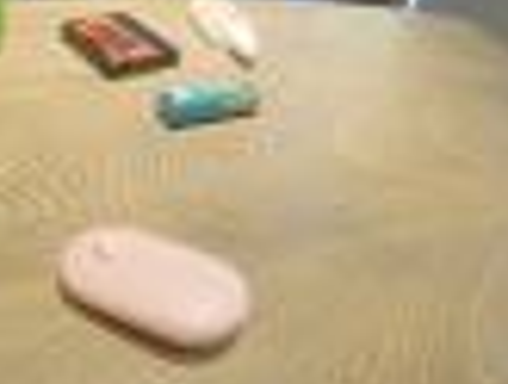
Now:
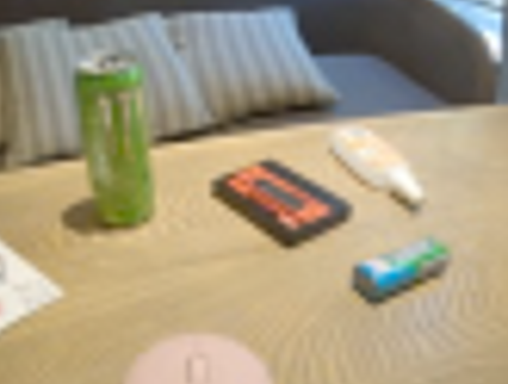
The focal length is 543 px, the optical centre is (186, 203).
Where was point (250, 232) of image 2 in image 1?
[81, 66]
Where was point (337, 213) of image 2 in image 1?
[164, 56]
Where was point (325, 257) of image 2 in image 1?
[141, 89]
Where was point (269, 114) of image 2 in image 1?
hidden
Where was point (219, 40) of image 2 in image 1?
out of view
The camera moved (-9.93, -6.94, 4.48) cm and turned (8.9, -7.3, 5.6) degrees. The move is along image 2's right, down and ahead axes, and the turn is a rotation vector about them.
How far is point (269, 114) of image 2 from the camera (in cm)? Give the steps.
Match in image 1: hidden, so can't triangulate
Depth by eye ≈ 122.4 cm
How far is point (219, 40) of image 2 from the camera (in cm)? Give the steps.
Match in image 1: out of view, so can't triangulate
Depth by eye ≈ 132.1 cm
